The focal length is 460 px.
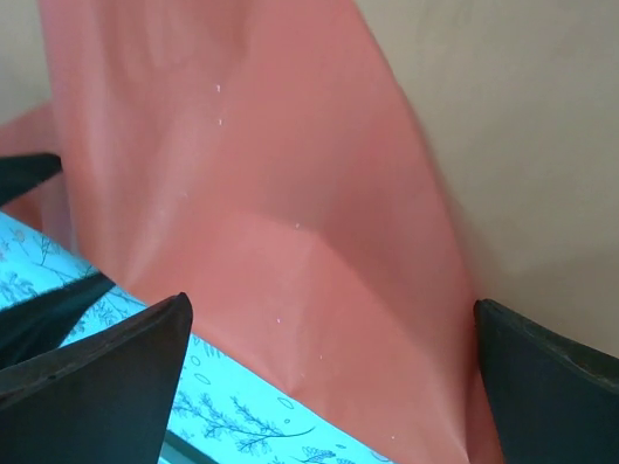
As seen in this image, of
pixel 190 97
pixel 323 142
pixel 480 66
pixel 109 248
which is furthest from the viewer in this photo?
pixel 109 248

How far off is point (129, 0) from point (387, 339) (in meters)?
0.168

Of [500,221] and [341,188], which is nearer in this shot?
[500,221]

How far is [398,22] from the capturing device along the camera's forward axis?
13.8 centimetres

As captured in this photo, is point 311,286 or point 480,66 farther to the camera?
point 311,286

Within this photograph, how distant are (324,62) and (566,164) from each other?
0.082 meters

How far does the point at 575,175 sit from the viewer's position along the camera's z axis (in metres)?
0.124

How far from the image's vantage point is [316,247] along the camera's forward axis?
0.570 ft

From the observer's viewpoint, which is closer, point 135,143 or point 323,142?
point 323,142

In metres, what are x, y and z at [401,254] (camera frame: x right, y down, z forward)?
(0.032, 0.008, 0.157)

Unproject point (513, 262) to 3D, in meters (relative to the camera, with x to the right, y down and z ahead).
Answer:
(0.064, 0.010, 0.141)

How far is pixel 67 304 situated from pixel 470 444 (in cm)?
18.2

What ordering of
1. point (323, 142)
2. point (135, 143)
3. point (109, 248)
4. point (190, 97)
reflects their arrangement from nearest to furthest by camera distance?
point (323, 142) < point (190, 97) < point (135, 143) < point (109, 248)

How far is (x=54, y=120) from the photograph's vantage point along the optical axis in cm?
24.1

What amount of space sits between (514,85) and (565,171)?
2.8 centimetres

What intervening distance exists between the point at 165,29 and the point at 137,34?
0.016 metres

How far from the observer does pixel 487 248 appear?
14.4 centimetres

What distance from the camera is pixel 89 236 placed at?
0.775 feet

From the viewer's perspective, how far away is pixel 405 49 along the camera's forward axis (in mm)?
139

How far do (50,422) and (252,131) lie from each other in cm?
12.3

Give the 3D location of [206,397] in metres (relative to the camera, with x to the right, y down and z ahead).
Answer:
(-0.057, 0.092, 0.255)

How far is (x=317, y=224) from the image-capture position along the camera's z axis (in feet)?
0.563

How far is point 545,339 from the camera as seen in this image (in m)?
0.101
